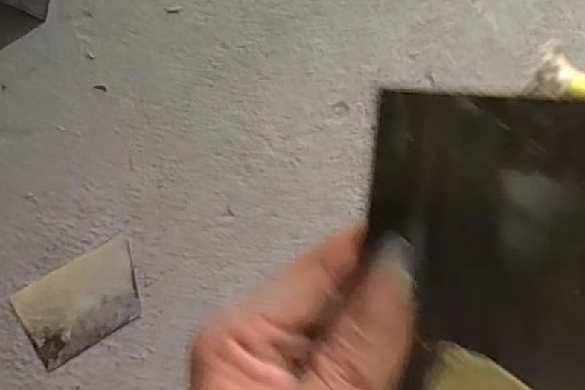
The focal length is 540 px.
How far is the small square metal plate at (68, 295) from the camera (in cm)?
47.0
